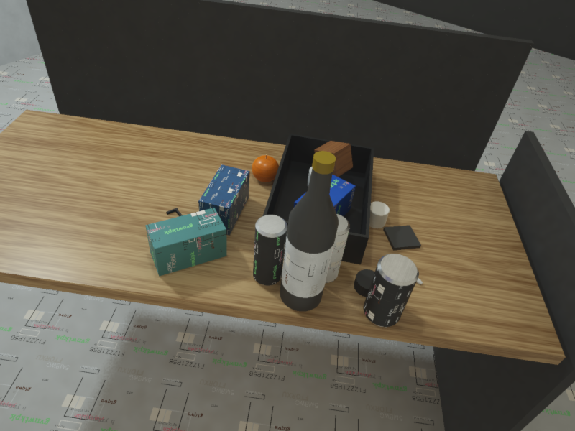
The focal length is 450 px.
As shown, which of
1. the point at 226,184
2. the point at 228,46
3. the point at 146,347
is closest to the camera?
the point at 226,184

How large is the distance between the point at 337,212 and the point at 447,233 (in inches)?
9.73

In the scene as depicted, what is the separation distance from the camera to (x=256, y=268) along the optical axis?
79.0cm

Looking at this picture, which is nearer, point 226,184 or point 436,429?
point 226,184

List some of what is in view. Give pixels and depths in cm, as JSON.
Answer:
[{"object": "box", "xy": [187, 241], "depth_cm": 78.0}, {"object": "bottle", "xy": [310, 239], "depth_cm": 65.6}, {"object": "tile", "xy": [402, 238], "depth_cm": 92.3}]

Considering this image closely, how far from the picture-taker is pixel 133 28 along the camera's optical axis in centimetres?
114.0

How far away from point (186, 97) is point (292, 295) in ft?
2.439

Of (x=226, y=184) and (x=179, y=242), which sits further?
(x=226, y=184)

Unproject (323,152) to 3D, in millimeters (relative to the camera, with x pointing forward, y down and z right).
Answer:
(610, -86, 48)

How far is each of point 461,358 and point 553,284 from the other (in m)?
0.463

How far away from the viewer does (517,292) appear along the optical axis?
85.3 cm

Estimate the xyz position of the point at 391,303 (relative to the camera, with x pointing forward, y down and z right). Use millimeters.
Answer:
(720, 142, 167)

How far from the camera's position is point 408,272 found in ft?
2.306

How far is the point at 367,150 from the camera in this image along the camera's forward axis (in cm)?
103.9

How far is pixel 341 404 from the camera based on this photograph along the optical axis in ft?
4.320

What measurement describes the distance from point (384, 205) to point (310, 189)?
14.18 inches

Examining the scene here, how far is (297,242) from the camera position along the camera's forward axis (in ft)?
2.204

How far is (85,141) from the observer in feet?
3.566
